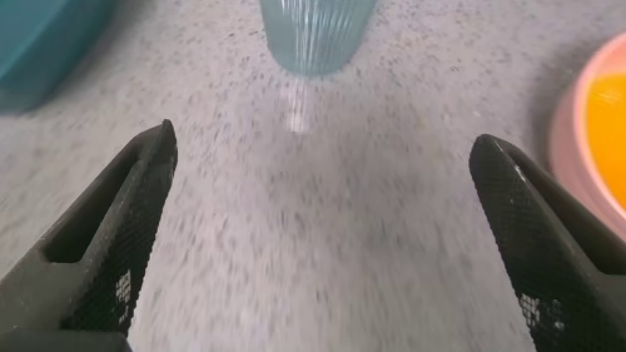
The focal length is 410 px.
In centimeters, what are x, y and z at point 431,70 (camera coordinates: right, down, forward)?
(9.2, -8.3, 32.2)

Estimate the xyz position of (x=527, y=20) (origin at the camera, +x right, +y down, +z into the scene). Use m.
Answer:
(0.176, -0.128, 0.338)

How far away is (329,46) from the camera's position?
0.871 feet

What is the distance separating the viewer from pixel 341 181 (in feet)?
0.97

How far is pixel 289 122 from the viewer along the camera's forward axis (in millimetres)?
304

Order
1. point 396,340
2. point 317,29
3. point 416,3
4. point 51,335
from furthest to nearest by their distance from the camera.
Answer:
point 416,3
point 396,340
point 317,29
point 51,335

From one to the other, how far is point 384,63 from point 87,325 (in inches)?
11.49

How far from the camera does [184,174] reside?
0.29m

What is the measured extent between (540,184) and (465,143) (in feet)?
0.71

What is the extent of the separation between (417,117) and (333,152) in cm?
7.0

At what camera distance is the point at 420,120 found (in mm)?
311

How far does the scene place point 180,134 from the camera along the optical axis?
29.6 centimetres

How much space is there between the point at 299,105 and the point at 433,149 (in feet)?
0.34

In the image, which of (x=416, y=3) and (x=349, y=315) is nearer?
(x=349, y=315)

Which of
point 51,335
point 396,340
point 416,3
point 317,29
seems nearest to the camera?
point 51,335

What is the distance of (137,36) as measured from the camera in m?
0.31

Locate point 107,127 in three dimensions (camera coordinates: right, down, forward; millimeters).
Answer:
(-155, -37, 294)

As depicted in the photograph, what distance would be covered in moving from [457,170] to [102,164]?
0.26 metres

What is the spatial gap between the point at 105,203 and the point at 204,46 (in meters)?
0.25

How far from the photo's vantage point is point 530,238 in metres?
0.10

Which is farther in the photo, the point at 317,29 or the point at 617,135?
the point at 617,135

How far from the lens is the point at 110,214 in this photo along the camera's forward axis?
84 mm

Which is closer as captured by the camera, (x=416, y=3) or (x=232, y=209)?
(x=232, y=209)
